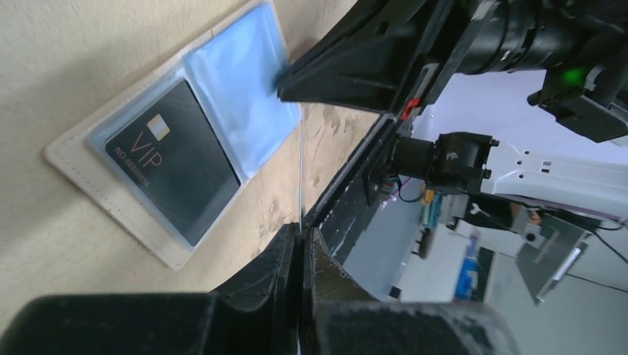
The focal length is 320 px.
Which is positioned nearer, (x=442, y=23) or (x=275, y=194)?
(x=442, y=23)

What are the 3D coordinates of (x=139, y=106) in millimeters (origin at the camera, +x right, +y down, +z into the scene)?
(-87, -36, 152)

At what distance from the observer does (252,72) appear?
8.19 inches

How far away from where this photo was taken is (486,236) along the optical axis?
310.3 centimetres

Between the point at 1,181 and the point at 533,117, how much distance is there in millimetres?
790

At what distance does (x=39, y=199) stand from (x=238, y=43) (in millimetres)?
129

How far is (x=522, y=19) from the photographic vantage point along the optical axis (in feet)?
0.632

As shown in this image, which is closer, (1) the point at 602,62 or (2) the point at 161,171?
(2) the point at 161,171

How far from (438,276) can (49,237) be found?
10.001ft

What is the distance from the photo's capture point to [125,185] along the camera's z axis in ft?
0.515

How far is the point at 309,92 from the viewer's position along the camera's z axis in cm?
22.2

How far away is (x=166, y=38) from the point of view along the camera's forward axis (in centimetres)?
15.9

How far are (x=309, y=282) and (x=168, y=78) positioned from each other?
0.135m

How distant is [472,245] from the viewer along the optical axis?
3125 mm

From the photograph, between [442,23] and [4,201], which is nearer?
[4,201]

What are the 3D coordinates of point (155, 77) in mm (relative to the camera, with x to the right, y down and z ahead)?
(-82, -51, 157)

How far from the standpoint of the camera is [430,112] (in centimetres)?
75.9

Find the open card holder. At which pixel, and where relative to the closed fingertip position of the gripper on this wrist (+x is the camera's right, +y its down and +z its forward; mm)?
[69, 151], offset (-98, -36, -15)
